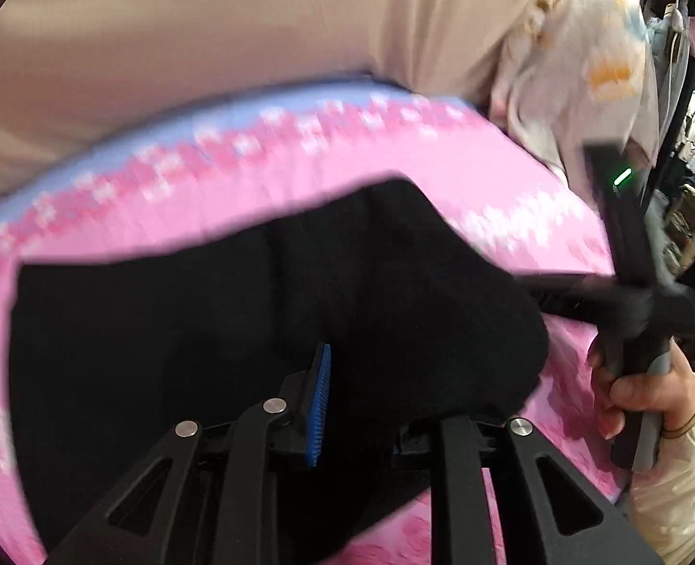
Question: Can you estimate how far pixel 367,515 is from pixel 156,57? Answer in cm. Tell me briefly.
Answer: As the crow flies, pixel 156,57 to pixel 367,515 is 46.4 centimeters.

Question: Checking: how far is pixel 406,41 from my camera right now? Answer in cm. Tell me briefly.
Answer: Pixel 406,41 lies at roughly 37.4 centimeters from the camera.

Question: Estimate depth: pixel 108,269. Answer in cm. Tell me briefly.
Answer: Pixel 108,269 sits 17.9 centimeters from the camera.

